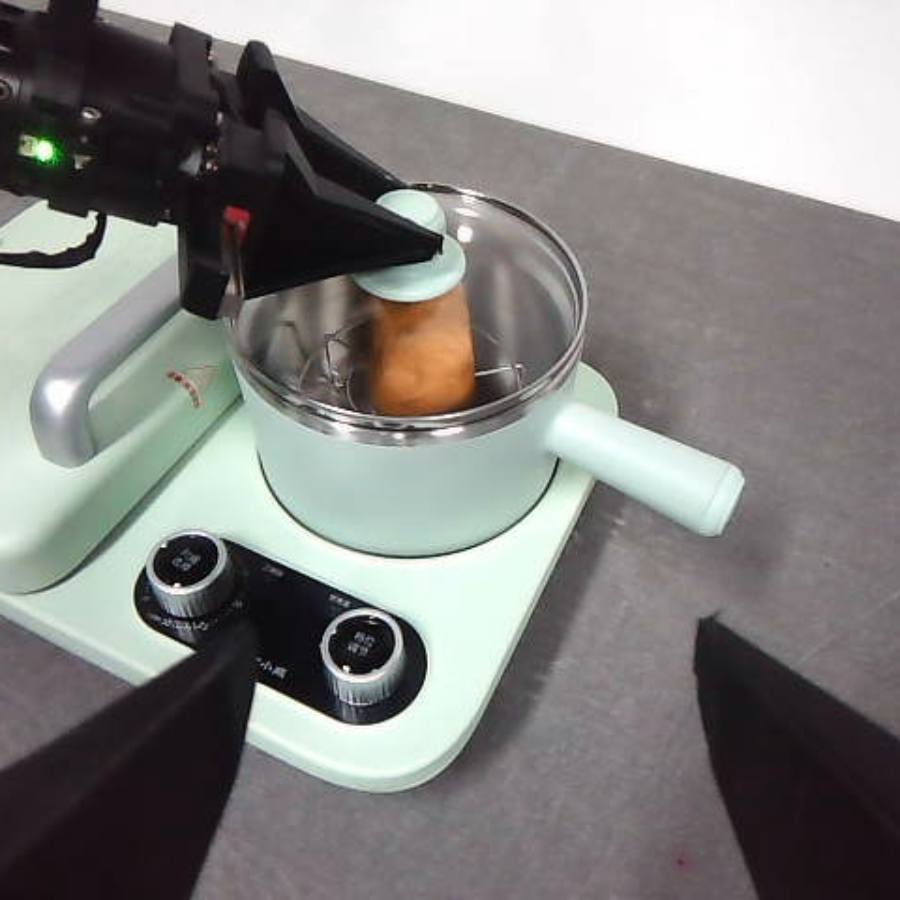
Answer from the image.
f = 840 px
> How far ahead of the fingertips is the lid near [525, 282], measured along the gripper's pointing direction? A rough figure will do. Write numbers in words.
thirty centimetres
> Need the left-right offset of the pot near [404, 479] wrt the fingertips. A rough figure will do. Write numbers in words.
three centimetres to the left
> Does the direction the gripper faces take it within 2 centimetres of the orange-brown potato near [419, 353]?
no
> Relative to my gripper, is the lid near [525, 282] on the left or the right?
right
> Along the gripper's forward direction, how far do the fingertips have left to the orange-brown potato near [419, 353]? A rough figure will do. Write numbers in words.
twenty-five centimetres
